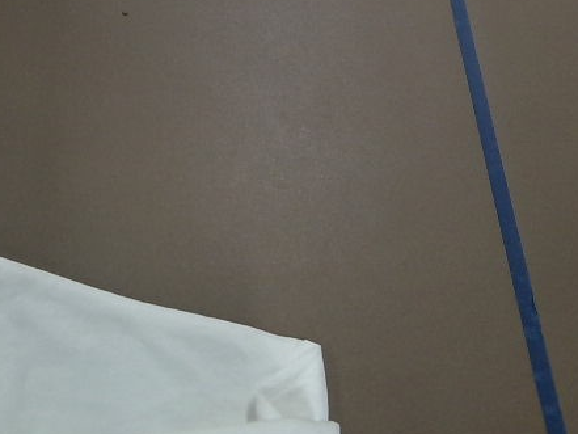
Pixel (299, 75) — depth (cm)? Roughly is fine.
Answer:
It's 37 cm away.
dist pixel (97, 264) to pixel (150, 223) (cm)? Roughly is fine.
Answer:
Approximately 3 cm.
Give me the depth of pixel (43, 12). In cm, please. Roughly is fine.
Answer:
Approximately 36 cm.
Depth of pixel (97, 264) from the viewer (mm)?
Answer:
It's 305 mm away.
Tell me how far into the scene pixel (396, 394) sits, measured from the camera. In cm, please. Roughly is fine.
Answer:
It's roughly 31 cm from the lens.
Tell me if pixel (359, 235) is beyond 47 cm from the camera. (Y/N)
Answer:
N
